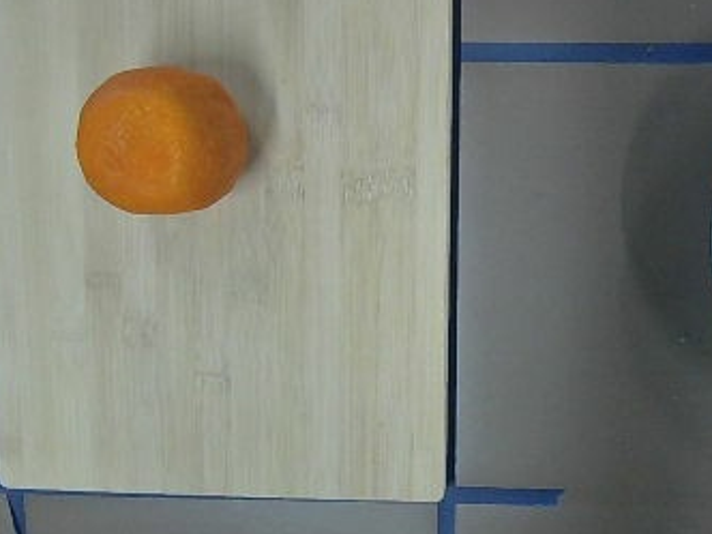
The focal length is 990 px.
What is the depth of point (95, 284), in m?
0.524
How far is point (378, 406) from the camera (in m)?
0.527
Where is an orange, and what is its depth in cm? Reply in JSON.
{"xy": [164, 138], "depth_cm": 44.1}
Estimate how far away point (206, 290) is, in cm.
52.1
